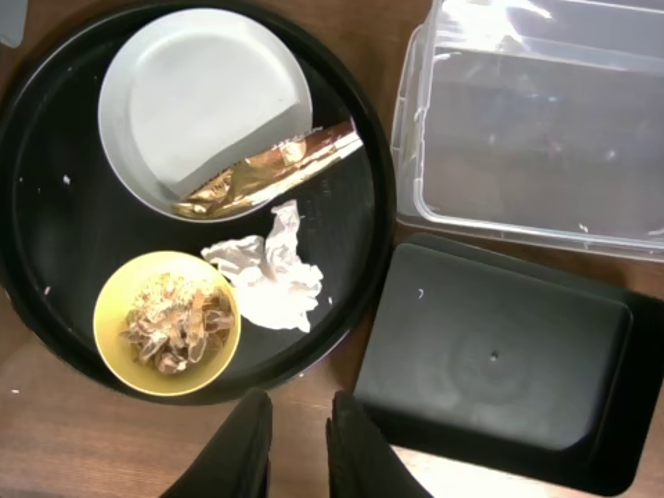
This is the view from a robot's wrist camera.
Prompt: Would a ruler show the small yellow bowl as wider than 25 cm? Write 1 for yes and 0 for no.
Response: 0

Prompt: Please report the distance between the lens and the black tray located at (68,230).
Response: I'd say 41.0 cm.

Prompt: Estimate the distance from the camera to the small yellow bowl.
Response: 38.0 cm.

